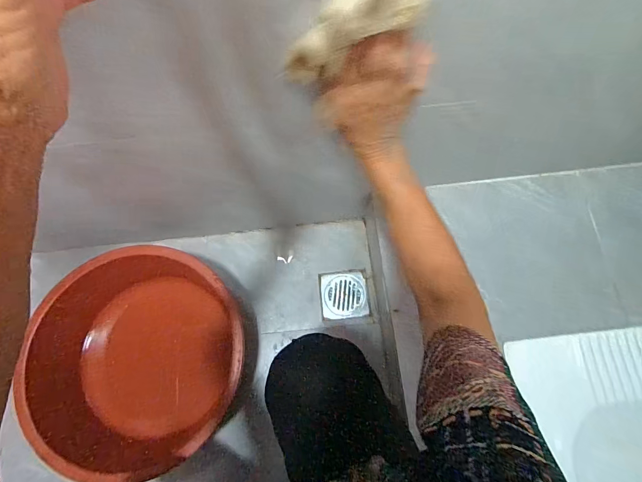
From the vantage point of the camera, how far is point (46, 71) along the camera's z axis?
145 mm

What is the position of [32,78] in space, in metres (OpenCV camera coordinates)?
(-0.114, -0.065, 0.137)

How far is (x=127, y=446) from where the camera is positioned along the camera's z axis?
641mm

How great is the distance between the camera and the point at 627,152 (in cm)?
61.4

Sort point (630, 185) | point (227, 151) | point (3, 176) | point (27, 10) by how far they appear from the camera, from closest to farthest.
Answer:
point (27, 10), point (3, 176), point (227, 151), point (630, 185)

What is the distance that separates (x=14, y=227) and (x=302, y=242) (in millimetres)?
625

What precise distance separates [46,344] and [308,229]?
536 mm

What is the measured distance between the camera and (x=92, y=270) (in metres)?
0.66

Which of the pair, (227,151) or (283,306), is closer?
(227,151)

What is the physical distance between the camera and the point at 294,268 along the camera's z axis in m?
0.78

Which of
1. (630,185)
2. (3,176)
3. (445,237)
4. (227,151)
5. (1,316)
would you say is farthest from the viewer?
(630,185)

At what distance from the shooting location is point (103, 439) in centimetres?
63.4

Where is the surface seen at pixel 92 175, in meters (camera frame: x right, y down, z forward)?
(-0.488, -0.140, 0.742)

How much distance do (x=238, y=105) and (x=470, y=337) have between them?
0.34 m

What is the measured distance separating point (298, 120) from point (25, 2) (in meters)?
0.32

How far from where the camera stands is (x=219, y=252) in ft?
2.54

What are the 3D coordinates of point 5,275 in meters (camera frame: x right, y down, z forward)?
(-0.159, 0.017, 0.174)

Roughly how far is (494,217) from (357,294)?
313 millimetres

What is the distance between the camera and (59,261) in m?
0.76

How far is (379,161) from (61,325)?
645 millimetres

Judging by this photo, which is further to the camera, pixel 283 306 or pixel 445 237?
pixel 283 306

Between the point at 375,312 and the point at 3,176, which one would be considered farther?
the point at 375,312

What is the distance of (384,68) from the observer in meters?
0.32
